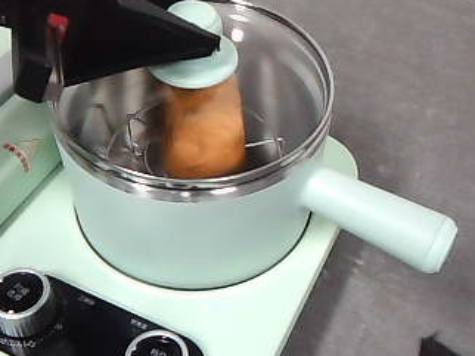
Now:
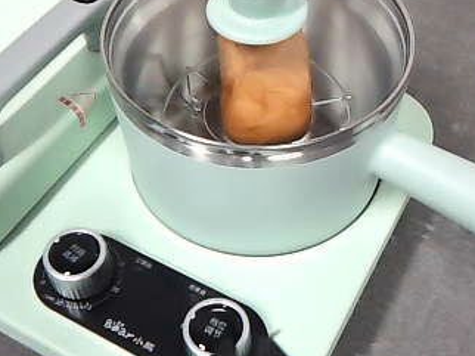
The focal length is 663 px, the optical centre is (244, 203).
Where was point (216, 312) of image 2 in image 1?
[156, 343]
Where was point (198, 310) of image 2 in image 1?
[139, 343]
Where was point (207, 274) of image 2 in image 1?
[147, 308]
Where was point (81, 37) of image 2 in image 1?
hidden
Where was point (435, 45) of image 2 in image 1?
[361, 94]
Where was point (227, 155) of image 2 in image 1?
[167, 190]
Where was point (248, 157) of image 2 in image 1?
[186, 191]
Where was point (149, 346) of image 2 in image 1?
out of view
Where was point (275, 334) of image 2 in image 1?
out of view
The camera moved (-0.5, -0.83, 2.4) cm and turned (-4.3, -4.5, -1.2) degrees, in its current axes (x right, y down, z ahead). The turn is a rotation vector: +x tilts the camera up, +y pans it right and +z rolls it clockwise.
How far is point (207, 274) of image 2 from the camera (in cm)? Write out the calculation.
Match in image 1: (147, 308)
Lens distortion: small
With the camera's turn undone = (147, 308) rotated by (4.3, 4.5, 1.2) degrees = (199, 255)
Disparity in y = 255 − 274 = -19 px
Pixels from centre = 255 − 203 = 52 px
Depth = (focal length × move down − pixels from centre × move ahead) ÷ disparity = (663 × (-0.83) − 52 × 2.4) ÷ (-19) = (-550.29 − 124.8) ÷ (-19) = -675.09 ÷ (-19) = 35.5 cm
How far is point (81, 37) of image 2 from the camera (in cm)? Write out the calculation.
Match in image 1: hidden, so can't triangulate
Depth ≈ 40.3 cm
